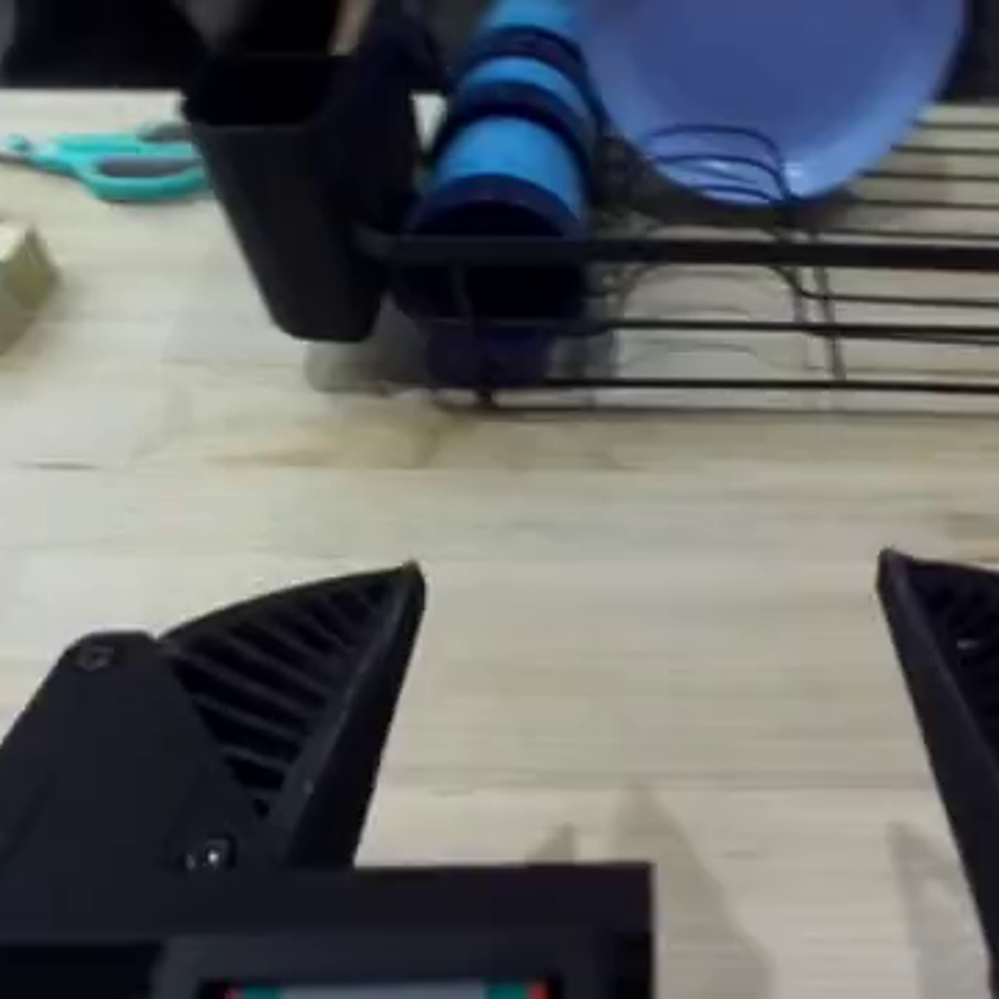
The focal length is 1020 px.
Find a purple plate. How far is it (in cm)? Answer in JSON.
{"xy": [764, 92], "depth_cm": 49.9}
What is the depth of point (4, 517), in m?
0.396
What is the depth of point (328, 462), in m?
0.417
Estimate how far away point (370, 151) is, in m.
0.405
